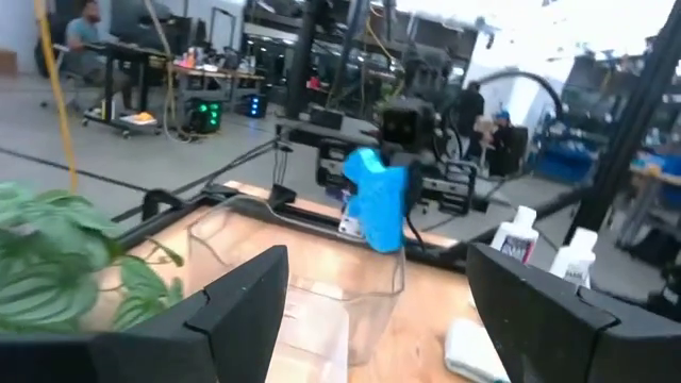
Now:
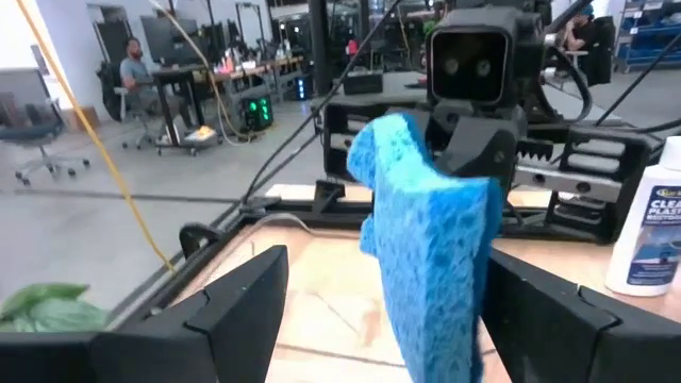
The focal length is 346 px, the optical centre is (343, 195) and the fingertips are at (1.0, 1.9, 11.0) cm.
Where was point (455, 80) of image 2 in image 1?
[393, 133]
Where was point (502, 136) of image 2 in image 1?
[415, 162]
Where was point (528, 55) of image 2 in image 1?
[427, 124]
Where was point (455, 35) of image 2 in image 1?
[394, 112]
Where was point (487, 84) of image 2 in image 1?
[408, 136]
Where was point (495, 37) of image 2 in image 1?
[412, 114]
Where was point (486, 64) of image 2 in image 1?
[408, 126]
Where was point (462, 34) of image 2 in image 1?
[397, 112]
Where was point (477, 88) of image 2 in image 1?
[403, 137]
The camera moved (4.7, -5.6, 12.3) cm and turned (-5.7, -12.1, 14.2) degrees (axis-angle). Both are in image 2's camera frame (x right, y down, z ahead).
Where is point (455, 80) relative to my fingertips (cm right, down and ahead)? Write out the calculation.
In image 1: (393, 133)
Lens distortion: small
Without the rotation = (393, 133) rotated by (5.7, 12.1, -14.2) degrees = (450, 72)
Disparity in y = 72 - 80 = -8 px, too small to triangulate
Estimated depth ≈ 20.5 cm
Right of the camera = (x - centre x) * depth / focal length = (455 - 343) * 20.5 / 346 = 6.6 cm
Down from the camera = (y - centre y) * depth / focal length = (80 - 195) * 20.5 / 346 = -6.8 cm
From the fingertips = (right, down, depth) - fingertips = (6.6, -6.8, 20.5) - (1.0, 1.9, 11.0) = (5.6, -8.7, 9.5) cm
Between the fingers? no
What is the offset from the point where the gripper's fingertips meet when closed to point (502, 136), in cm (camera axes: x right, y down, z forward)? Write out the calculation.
In image 1: (415, 162)
Lens distortion: small
Without the rotation = (415, 162) rotated by (5.7, 12.1, -14.2) degrees = (481, 96)
Disparity in y = 96 - 136 = -40 px
Pixels from centre = 96 - 195 = -99 px
Depth = (focal length * move down - pixels from centre * move ahead) / disparity = (346 * (-5.6) - (-99) * 12.3) / (-40) = (-1937.6 - (-1217.7)) / (-40) = -719.9 / (-40) = 18.0 cm
Right of the camera = (x - centre x) * depth / focal length = (502 - 343) * 18.0 / 346 = 8.3 cm
Down from the camera = (y - centre y) * depth / focal length = (136 - 195) * 18.0 / 346 = -3.1 cm
From the fingertips = (right, down, depth) - fingertips = (8.3, -3.1, 18.0) - (1.0, 1.9, 11.0) = (7.3, -5.0, 7.0) cm
Between the fingers? no
